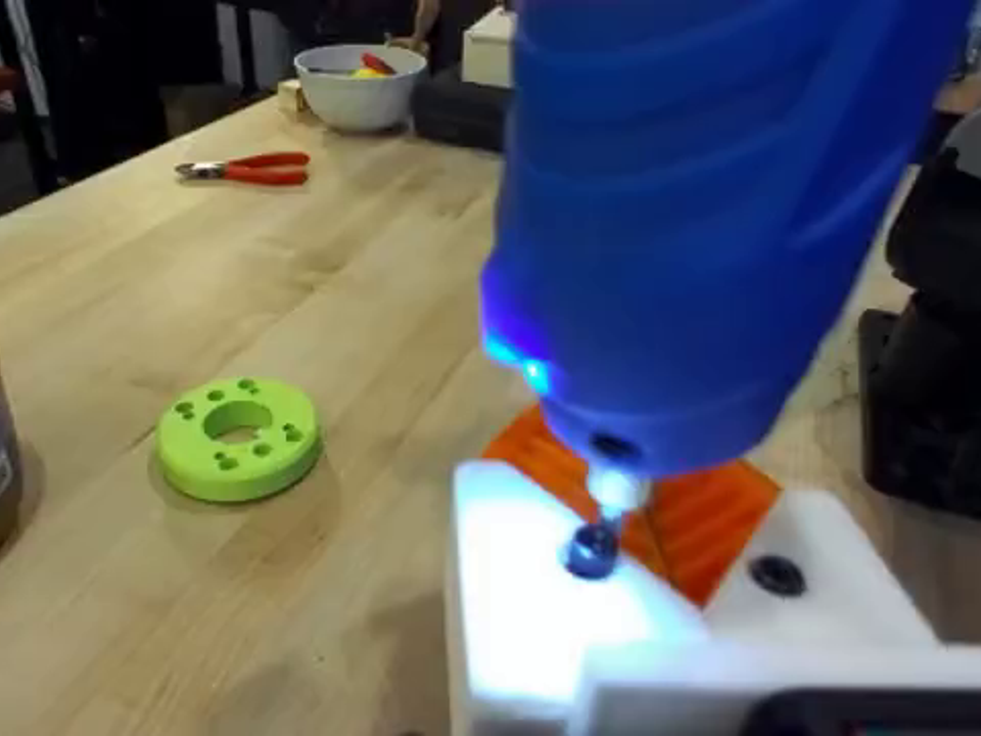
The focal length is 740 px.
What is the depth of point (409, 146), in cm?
84.3
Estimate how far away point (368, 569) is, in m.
0.357
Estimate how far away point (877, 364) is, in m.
0.463
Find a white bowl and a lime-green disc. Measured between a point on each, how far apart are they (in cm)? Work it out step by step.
White bowl: pixel (360, 86), depth ≈ 80.9 cm
Lime-green disc: pixel (238, 436), depth ≈ 42.7 cm
Difference in the image plane ≈ 35.1 cm
Depth difference = 80.9 - 42.7 = 38.2 cm
Total distance = √(difference in the image plane² + depth difference²) = √(35.1² + 38.2²) = 51.9 cm
